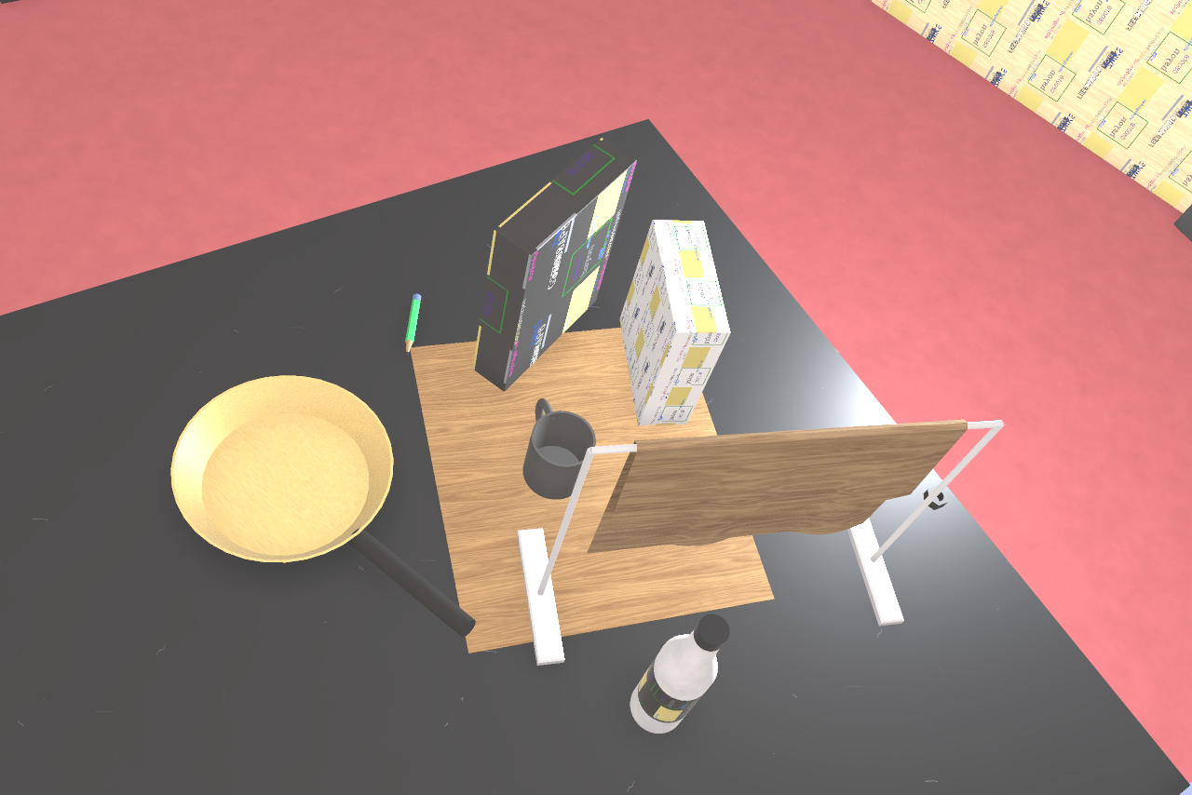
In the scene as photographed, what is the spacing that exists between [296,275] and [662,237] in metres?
0.488

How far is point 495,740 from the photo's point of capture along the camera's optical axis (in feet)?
3.695

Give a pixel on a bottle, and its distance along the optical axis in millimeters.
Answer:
(679,676), 1038 millimeters

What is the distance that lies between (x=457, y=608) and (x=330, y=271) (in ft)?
1.734

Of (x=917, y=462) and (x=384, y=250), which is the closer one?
(x=917, y=462)

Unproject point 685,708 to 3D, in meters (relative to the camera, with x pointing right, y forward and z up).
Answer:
(0.091, 1.094, -0.317)

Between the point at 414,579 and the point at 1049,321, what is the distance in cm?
224.0

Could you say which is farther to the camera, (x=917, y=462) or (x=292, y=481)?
(x=292, y=481)

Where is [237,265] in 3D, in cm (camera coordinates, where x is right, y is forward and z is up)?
(-46.5, 139.6, 17.1)

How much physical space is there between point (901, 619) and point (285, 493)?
736mm

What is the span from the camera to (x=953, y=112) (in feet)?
10.697

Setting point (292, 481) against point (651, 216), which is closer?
point (292, 481)

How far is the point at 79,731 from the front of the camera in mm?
1058

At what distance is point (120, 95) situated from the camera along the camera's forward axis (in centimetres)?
268.6

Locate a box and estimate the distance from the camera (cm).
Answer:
[672, 322], 121.9 cm

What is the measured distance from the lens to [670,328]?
1229mm

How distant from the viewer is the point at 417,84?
290.2cm

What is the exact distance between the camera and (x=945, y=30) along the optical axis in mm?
3380

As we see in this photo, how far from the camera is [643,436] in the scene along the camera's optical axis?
1365 mm
